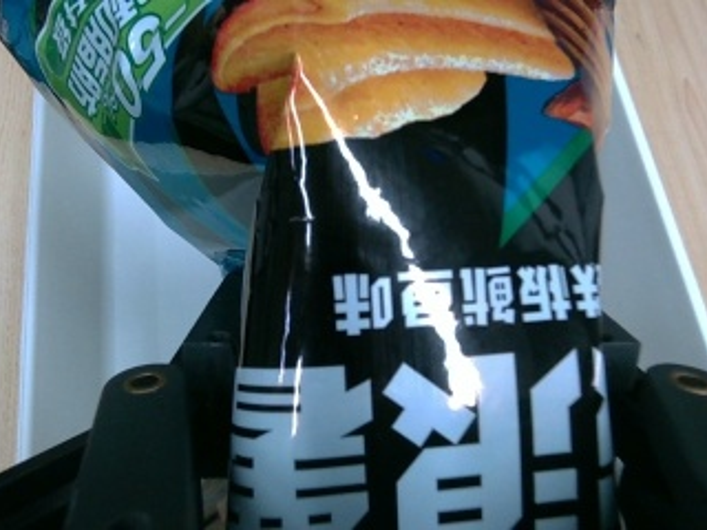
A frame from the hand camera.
deeper object, the spot at pixel (173,261) vs the spot at pixel (7,25) - the spot at pixel (173,261)
the spot at pixel (153,274) range from camera - 198 mm
depth offset the spot at pixel (697,177) relative to the spot at pixel (27,111) - 81 mm
estimated 3D distance, the spot at pixel (568,155) to the spot at pixel (87,36) - 73 mm
the spot at pixel (568,155) observed depth - 64 mm
the spot at pixel (27,111) → the spot at pixel (7,25) length - 145 mm
